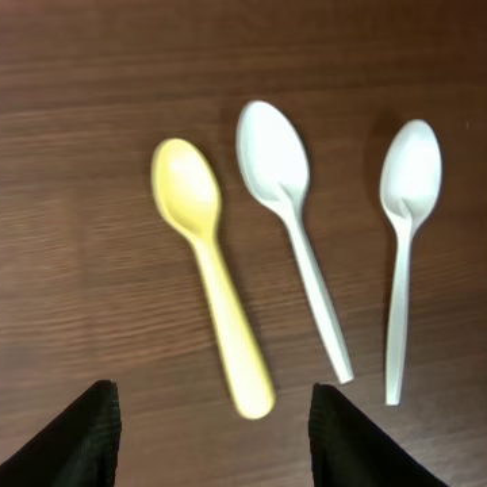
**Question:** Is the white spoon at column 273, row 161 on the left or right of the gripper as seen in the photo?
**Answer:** right

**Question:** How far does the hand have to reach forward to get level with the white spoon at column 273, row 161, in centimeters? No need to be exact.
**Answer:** 17 centimeters

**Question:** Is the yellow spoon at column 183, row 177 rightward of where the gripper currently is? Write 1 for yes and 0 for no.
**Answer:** 0

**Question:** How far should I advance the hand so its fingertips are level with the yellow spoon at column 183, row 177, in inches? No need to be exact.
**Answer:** 6 inches

